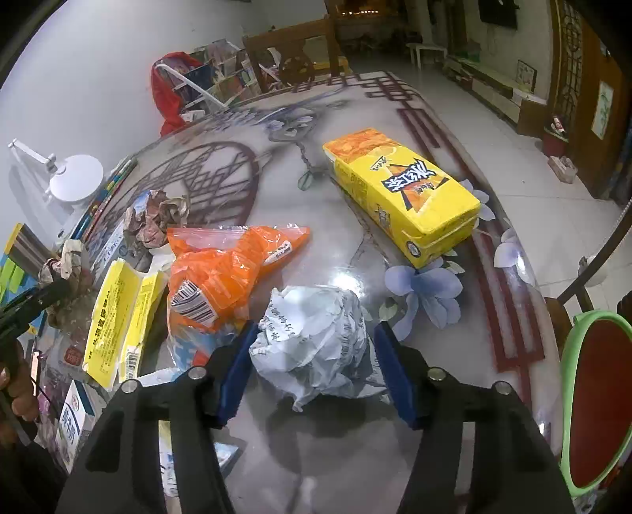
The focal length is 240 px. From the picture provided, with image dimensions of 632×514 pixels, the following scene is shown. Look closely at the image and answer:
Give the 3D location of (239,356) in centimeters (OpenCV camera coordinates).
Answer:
(-3.0, 3.5, 8.8)

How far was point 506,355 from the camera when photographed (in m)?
0.105

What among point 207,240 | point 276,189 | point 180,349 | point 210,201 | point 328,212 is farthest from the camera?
point 210,201

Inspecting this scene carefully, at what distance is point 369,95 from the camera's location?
0.345m

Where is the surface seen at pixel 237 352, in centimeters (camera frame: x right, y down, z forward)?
(-3.1, 3.4, 8.9)

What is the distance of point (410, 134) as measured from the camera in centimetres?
24.4

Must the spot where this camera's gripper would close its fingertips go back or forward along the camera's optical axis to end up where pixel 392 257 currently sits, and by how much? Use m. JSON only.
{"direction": "forward", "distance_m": 0.033}

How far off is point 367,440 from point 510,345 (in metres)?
0.102

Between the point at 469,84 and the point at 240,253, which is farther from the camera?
the point at 469,84

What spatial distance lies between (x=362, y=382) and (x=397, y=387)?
0.104 ft

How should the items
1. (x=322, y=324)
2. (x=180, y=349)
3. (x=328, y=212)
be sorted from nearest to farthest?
(x=322, y=324)
(x=180, y=349)
(x=328, y=212)

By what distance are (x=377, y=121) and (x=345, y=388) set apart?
0.313 m

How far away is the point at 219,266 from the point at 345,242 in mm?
93

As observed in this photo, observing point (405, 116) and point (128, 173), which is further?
point (128, 173)

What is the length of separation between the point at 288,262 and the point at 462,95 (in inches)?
123.17

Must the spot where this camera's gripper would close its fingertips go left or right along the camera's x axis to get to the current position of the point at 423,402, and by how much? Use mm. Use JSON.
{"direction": "right", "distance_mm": 33}

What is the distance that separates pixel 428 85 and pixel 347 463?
3363 millimetres

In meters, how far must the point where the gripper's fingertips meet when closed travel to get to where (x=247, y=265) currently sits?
0.055

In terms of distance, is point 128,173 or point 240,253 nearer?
point 240,253

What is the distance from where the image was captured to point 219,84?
0.888m

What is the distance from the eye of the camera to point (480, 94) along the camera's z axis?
5.556 feet

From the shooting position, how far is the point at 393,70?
268.0cm

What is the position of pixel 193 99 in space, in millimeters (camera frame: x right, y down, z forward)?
(-543, -737, 787)

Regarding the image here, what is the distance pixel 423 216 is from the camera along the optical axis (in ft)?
0.419

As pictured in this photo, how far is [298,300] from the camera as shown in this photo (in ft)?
0.341

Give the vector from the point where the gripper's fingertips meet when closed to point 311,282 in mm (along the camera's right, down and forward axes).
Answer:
(-4, -26, 38)

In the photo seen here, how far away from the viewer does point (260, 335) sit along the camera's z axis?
99 mm
